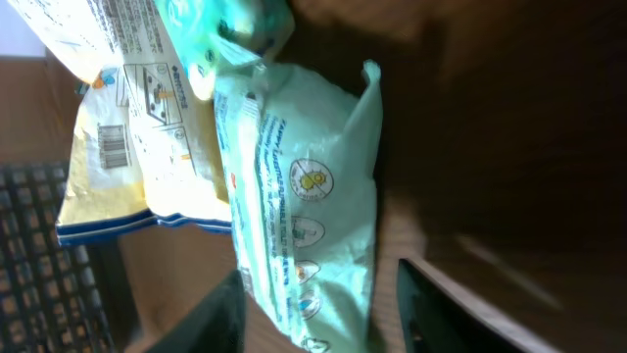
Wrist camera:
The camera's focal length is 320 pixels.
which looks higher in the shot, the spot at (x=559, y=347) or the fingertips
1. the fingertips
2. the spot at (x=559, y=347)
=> 1. the fingertips
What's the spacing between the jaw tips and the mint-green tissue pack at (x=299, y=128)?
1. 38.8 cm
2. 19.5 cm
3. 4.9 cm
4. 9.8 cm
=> 3. 4.9 cm
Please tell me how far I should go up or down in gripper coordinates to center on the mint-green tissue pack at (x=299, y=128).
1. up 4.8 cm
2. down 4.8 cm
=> 1. up 4.8 cm
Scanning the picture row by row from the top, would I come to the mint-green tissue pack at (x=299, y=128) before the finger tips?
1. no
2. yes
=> 2. yes
